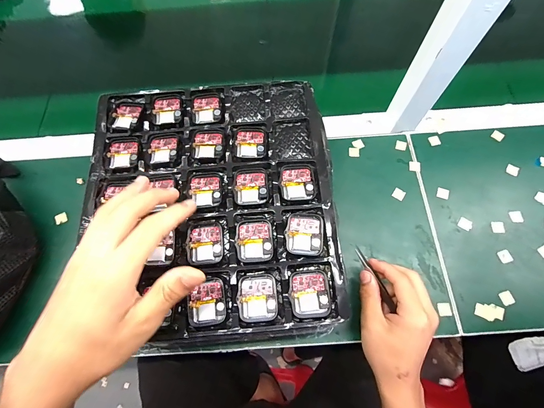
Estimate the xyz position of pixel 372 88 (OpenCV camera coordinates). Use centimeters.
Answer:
(18.3, -21.0, 50.5)

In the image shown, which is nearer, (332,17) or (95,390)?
(332,17)

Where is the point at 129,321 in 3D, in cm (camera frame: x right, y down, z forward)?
(-9.9, 8.2, 19.5)

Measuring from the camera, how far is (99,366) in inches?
7.38

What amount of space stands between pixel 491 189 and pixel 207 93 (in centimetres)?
43.4

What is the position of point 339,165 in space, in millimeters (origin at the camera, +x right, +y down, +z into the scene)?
(106, -60, 438)

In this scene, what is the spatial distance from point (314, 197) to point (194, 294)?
15.5cm

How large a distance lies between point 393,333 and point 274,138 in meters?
0.254

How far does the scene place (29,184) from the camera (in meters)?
0.456

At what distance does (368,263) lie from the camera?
0.345 metres

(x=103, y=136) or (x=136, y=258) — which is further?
(x=103, y=136)

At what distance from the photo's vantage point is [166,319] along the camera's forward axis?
0.263m

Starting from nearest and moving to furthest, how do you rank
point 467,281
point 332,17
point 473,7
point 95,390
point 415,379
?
point 473,7 → point 415,379 → point 467,281 → point 332,17 → point 95,390

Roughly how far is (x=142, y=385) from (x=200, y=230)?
1.471 feet

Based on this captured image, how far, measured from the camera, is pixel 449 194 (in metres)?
0.417

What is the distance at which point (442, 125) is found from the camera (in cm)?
45.6

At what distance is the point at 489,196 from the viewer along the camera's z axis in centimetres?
41.7

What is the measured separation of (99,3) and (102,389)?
4.166 ft

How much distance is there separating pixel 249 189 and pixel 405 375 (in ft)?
0.852

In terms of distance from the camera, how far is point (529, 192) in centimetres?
41.6

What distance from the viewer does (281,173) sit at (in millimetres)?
305

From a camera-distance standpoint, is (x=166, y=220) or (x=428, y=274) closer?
(x=166, y=220)

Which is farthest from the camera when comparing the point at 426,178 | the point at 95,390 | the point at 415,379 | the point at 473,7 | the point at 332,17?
the point at 95,390
